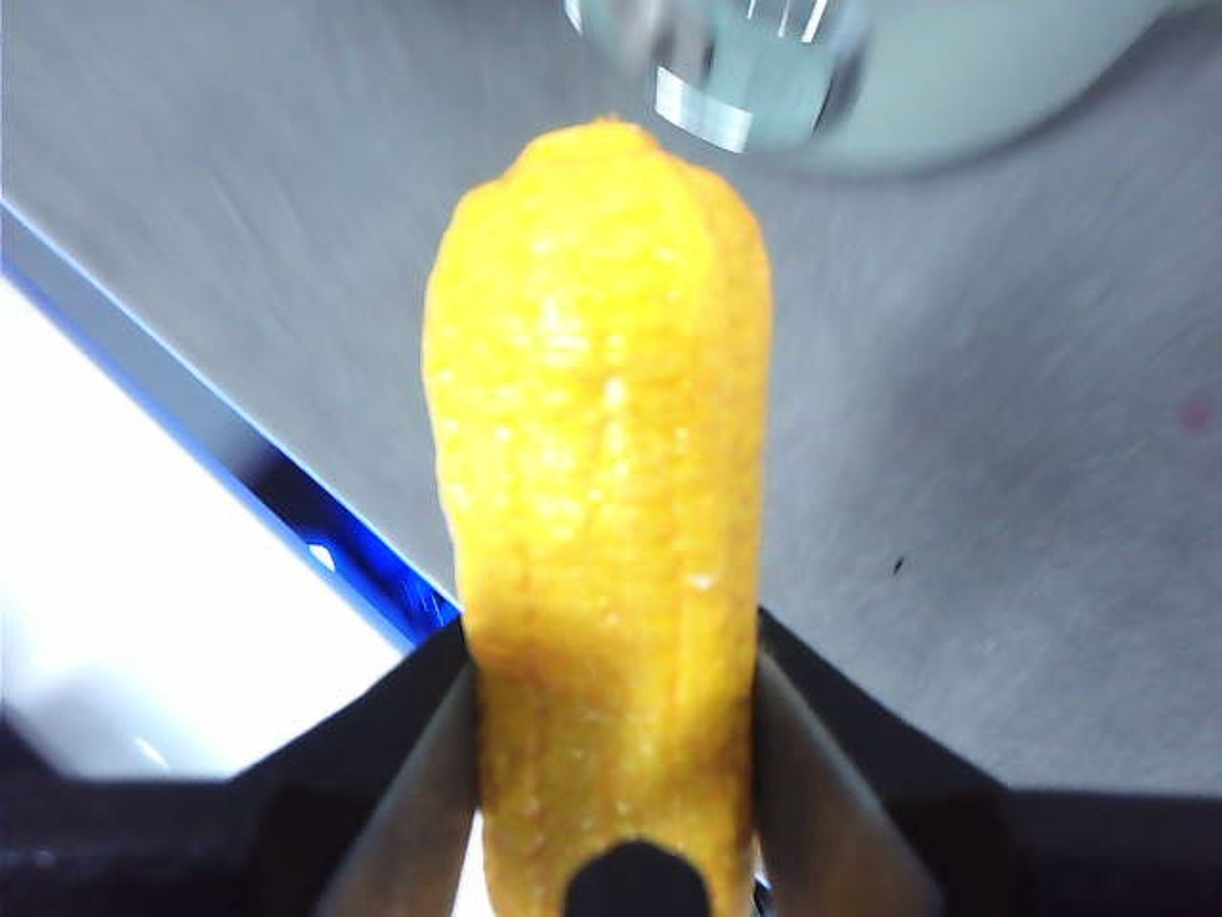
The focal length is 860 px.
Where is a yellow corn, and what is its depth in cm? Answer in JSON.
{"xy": [602, 480], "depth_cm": 9.2}
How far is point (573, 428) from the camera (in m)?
0.091
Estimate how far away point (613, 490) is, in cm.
9.2
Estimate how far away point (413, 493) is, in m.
0.356
